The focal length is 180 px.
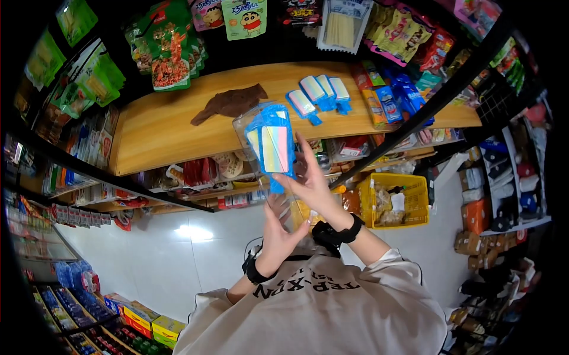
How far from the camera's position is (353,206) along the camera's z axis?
1.286 meters

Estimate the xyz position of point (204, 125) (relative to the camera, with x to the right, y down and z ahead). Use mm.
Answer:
(-200, -129, 439)

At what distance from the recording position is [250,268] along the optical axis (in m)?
0.319

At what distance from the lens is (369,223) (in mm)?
1134

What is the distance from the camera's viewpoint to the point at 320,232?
1.134 feet

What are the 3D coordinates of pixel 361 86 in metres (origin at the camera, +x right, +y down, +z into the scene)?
(0.249, -0.271, 0.474)

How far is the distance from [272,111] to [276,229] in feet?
0.712

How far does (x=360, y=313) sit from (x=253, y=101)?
495mm

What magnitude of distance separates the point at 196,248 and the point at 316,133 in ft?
4.007

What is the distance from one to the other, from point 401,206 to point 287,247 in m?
1.490

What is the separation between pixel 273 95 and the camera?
1.541 feet

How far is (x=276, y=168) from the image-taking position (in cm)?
29.5

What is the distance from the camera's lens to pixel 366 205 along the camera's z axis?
3.904 ft

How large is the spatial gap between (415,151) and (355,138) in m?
0.683

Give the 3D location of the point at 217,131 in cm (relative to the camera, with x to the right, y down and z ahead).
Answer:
(-16.1, -11.0, 43.6)

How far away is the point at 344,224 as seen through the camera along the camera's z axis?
0.986 ft

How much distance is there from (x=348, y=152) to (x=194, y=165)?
49.9 centimetres

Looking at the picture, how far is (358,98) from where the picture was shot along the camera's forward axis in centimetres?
48.2
